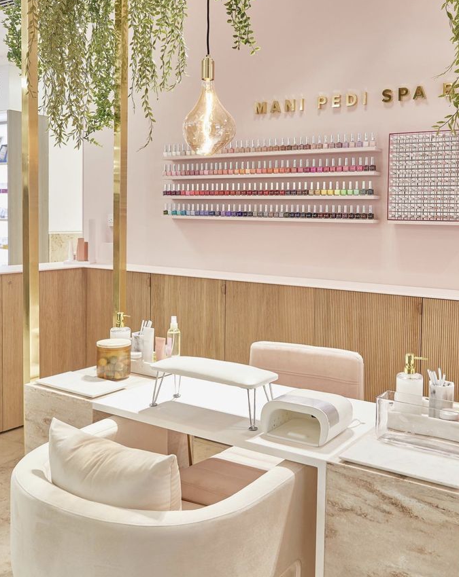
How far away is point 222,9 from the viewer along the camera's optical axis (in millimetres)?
4672

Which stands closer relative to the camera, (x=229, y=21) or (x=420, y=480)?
(x=420, y=480)

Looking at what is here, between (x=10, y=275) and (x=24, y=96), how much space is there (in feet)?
5.98

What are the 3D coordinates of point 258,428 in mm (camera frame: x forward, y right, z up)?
(2003, 94, -453)

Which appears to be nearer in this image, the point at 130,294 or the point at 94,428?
the point at 94,428

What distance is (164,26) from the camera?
2.82 meters

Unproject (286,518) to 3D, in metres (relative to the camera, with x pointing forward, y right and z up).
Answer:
(1.69, 0.16, -0.63)

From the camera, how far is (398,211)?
3905 millimetres

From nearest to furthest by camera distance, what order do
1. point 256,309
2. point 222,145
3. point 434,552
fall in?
point 434,552, point 222,145, point 256,309

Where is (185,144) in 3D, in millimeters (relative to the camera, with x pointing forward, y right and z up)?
(4827, -336, 1116)

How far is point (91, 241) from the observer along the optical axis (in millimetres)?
5338

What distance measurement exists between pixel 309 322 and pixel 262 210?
104 centimetres

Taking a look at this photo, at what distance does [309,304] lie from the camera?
12.7ft

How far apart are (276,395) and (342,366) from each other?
1.25 feet

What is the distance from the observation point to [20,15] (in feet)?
11.6

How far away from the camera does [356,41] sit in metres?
4.04

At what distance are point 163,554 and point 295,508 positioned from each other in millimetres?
469

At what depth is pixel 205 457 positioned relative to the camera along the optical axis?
3874 millimetres

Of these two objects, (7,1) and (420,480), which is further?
(7,1)

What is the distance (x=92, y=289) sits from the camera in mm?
4841

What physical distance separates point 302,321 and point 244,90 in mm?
1833

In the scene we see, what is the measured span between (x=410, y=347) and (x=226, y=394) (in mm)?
1524

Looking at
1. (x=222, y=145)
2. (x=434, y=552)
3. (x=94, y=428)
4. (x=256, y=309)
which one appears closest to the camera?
(x=434, y=552)
